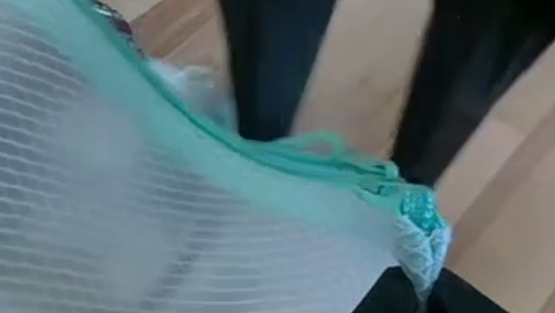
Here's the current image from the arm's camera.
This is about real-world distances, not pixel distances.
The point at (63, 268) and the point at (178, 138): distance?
5.3 cm.
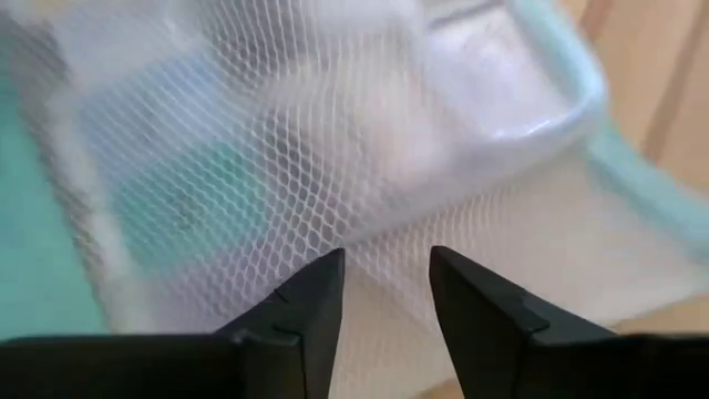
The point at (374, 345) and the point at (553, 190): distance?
9.9 cm.
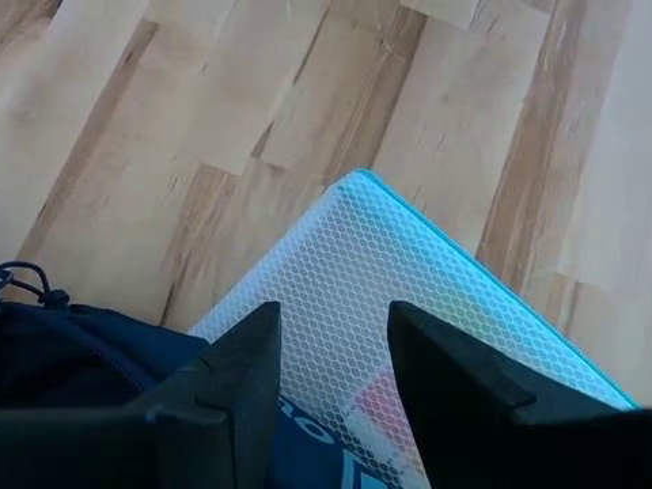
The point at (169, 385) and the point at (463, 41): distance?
26.5 cm.
